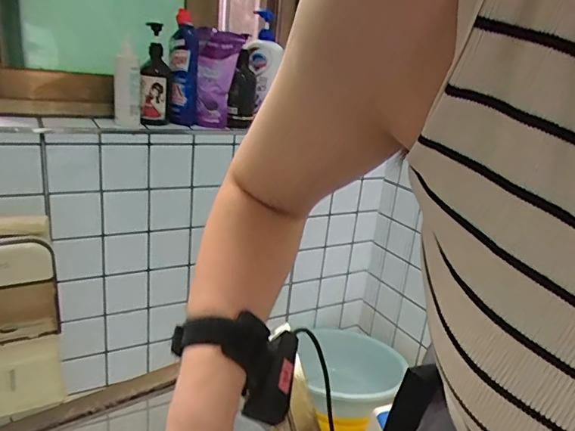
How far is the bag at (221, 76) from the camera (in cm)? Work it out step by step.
Opposite edges: (223, 31), (201, 126)
True size ≈ 22.9 cm
Size in pixels = √((223 - 201)² + (126 - 31)²) = 98 px
Focal length ≈ 470 px
Depth = focal length · true size / size in pixels = 470 · 22.9 / 98 = 109.8 cm
